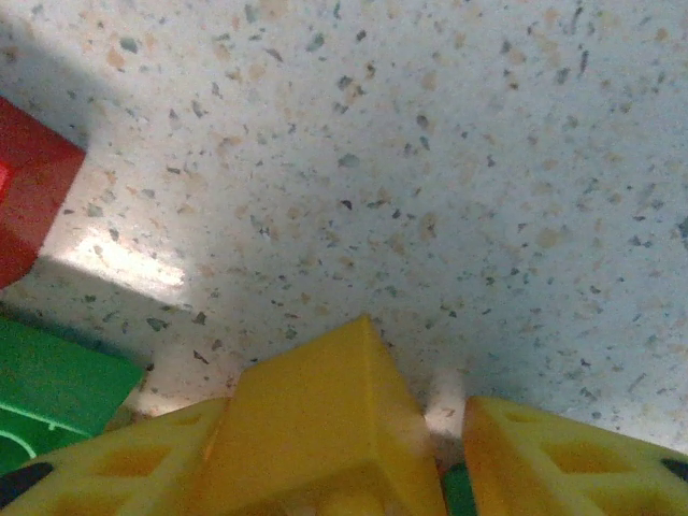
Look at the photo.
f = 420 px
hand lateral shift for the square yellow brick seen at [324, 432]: Left by 4 mm
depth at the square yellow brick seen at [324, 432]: 62 mm
